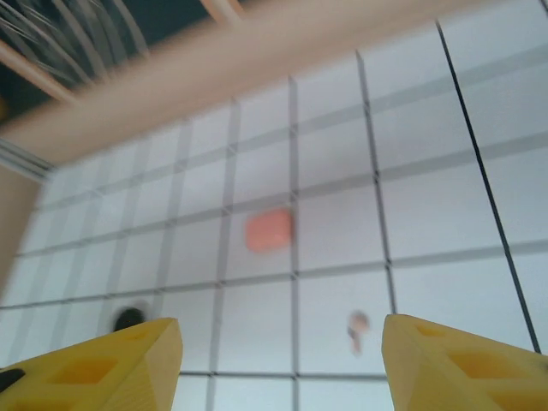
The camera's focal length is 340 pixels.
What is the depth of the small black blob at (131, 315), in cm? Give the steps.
Real span ≈ 3.7 cm
Opposite edges: (114, 321), (142, 312)
Span in pixels = sqrt((142 - 114)^2 + (321 - 312)^2) = 29 px
Depth = focal length * real span / span in pixels = 340 * 3.7 / 29 = 43.4 cm
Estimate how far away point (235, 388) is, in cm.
35.0
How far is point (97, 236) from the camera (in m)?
0.570
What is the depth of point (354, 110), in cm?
42.5
